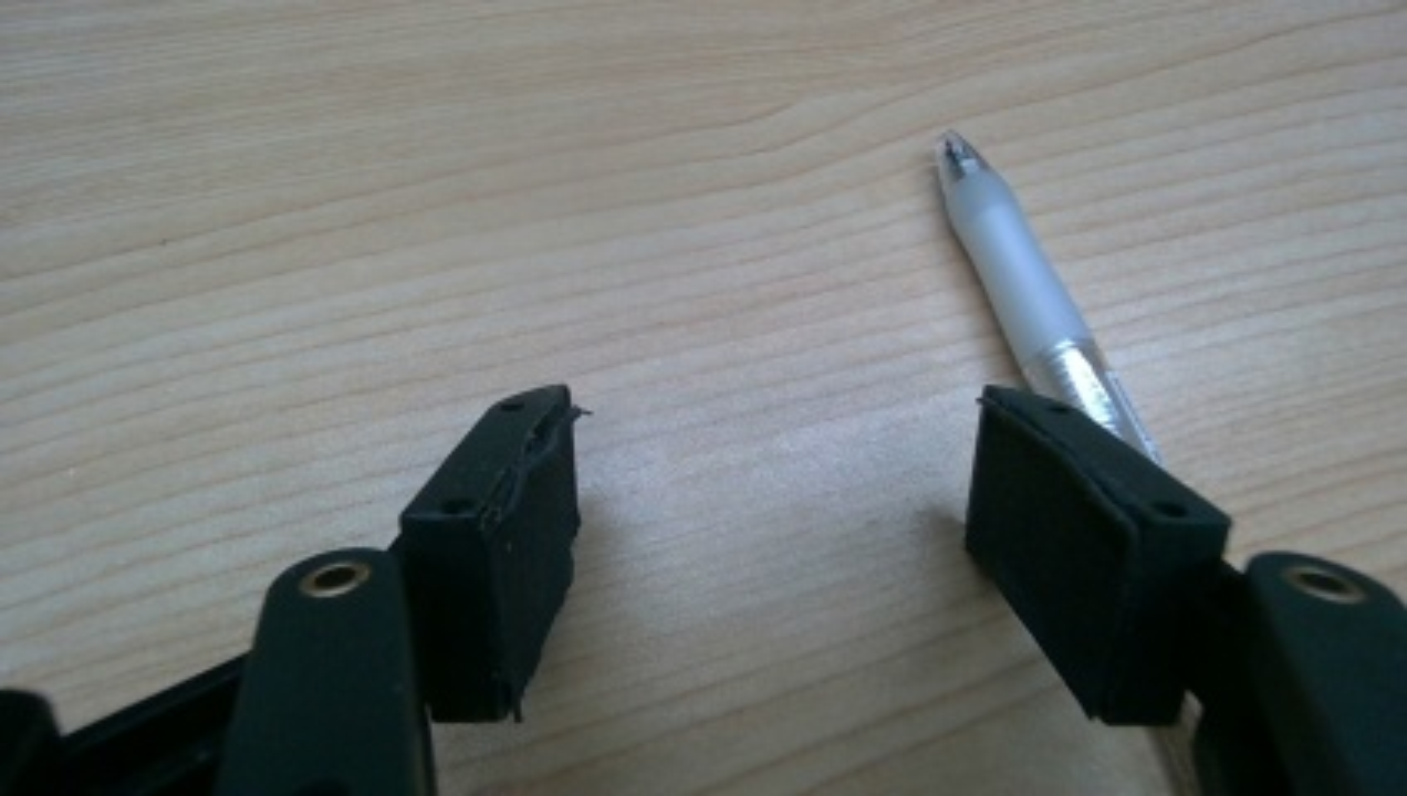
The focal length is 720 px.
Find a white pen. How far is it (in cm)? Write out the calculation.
Location: (1063, 363)
Edge pixels: (1003, 325), (1064, 291)
Span in the image = √((1064 − 1003)² + (325 − 291)²) = 70 px
True span ≈ 1.1 cm
Distance from the camera = focal length × true span / span in the image = 720 × 1.1 / 70 = 11.3 cm
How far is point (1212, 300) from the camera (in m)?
0.13
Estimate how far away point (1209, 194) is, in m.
0.14
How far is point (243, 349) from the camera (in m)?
0.12
